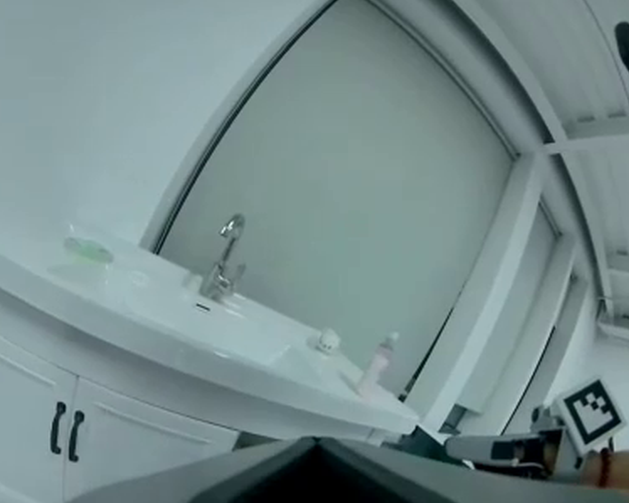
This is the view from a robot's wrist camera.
how far is the spot at pixel [204, 300] from the spot at pixel [169, 308] in real life
Answer in cm. Answer in JSON. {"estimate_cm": 12.3}
Tell me the distance from the viewpoint to the spot at pixel [204, 300]. Answer in cm. Answer in JSON. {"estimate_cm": 70.3}
Please compare the spot at pixel [360, 357] and the spot at pixel [169, 308] and say which is nearer to the camera. Answer in JSON. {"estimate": "spot at pixel [169, 308]"}
Do you think the spot at pixel [317, 251] or the spot at pixel [125, 476] is closer to the camera? Answer in JSON. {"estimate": "spot at pixel [125, 476]"}
Is the spot at pixel [528, 401] nearer than 400 cm to the camera or not? Answer in JSON. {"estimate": true}
What distance separates the spot at pixel [495, 433] from the camera in cm? Answer in JSON. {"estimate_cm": 147.6}
